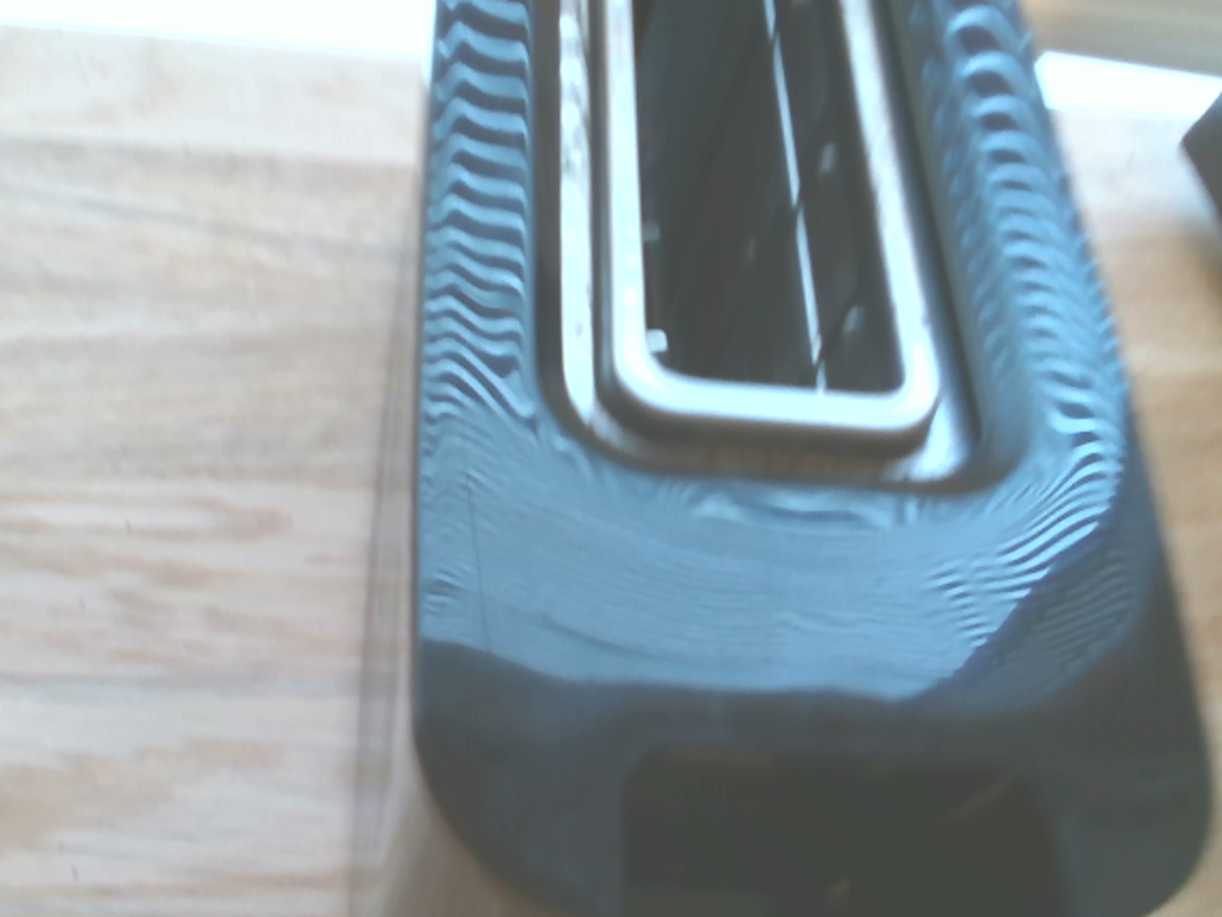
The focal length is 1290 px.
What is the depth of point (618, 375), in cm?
13.9
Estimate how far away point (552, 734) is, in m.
0.114
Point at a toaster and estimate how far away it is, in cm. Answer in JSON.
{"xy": [776, 537], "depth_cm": 12.9}
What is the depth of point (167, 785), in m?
0.247
